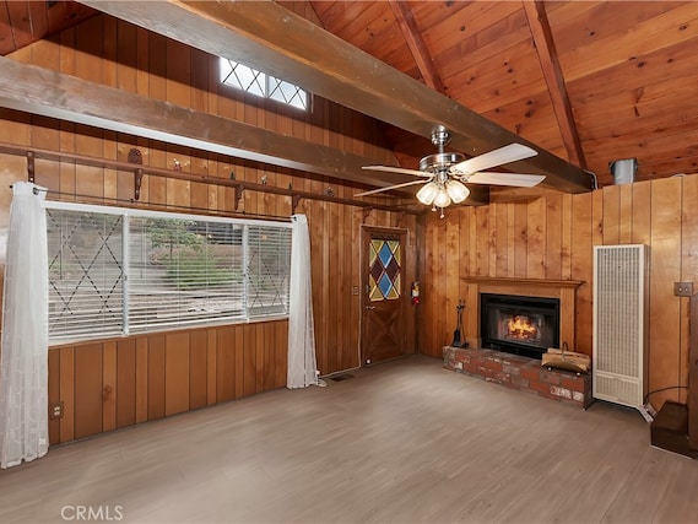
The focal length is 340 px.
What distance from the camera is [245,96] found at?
155 inches

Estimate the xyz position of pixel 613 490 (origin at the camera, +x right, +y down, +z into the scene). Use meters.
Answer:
(1.81, 1.56, 2.38)

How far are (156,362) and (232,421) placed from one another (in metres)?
0.96

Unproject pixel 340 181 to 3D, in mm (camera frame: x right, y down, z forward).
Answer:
(-126, -1129, 4780)

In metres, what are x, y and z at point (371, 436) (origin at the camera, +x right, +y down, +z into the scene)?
(0.20, 1.57, 3.10)

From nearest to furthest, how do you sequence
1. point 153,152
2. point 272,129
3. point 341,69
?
point 341,69 < point 153,152 < point 272,129

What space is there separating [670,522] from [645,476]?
19.2 inches

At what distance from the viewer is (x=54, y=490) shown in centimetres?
231

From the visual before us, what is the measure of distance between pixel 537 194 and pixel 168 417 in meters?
5.10

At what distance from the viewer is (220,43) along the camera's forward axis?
4.87ft

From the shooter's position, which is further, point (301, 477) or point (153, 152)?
point (153, 152)

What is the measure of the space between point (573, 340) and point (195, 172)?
15.8ft

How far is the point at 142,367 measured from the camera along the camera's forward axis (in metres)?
3.30

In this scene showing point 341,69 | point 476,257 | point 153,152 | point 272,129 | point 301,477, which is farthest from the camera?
point 476,257

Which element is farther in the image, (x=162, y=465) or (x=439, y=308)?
(x=439, y=308)

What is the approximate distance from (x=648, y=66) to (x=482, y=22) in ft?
4.87

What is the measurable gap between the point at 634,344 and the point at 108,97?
16.7 ft

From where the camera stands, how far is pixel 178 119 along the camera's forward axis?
250 cm

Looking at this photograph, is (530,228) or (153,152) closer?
(153,152)

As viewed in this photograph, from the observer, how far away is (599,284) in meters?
3.81

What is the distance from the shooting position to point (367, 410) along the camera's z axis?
3.64m

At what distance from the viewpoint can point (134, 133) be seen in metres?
2.49

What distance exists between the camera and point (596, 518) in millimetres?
2126
